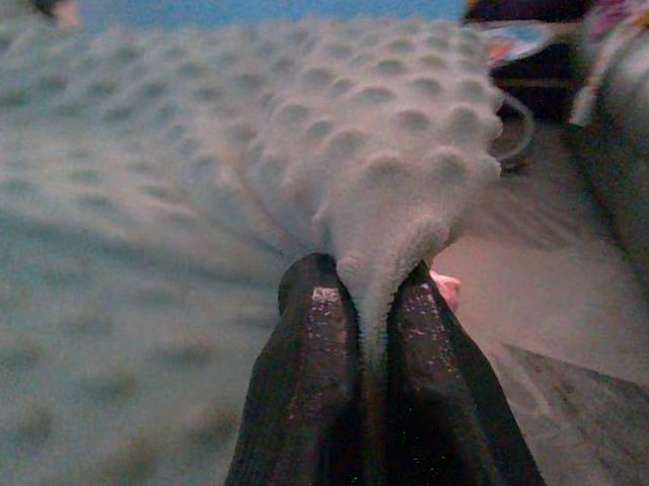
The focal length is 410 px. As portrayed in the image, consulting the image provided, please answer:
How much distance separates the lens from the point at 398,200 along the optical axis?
0.259 feet

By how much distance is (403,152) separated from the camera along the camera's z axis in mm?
89

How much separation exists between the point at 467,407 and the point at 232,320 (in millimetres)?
58

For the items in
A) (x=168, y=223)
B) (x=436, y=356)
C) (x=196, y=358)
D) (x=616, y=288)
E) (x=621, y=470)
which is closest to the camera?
(x=436, y=356)

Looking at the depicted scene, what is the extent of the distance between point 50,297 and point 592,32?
1296 mm

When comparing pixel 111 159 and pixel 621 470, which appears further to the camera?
pixel 621 470

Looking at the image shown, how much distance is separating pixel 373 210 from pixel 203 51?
11.9cm

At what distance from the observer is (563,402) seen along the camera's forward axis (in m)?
0.63

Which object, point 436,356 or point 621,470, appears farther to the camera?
point 621,470

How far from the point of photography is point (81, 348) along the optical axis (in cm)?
8.5

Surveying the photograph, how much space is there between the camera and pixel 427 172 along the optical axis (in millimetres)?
85

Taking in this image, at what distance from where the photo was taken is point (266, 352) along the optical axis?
0.06 meters

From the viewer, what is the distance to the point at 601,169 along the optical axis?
0.93m

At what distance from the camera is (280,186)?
10.3 cm

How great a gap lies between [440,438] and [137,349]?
0.207 feet

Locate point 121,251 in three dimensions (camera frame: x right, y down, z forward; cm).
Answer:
(-5.2, 0.3, 10.3)

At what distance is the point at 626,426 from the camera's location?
0.60 meters

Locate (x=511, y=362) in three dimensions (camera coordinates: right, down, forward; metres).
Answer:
(0.307, 0.209, 0.696)

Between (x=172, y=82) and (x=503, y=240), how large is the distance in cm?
94.7

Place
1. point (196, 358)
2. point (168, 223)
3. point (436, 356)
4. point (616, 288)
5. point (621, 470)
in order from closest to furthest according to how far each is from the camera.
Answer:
point (436, 356)
point (196, 358)
point (168, 223)
point (621, 470)
point (616, 288)

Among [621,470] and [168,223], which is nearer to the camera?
[168,223]

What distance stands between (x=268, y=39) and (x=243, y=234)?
3.70 inches

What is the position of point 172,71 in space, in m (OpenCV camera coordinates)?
(-0.057, -0.061, 0.152)
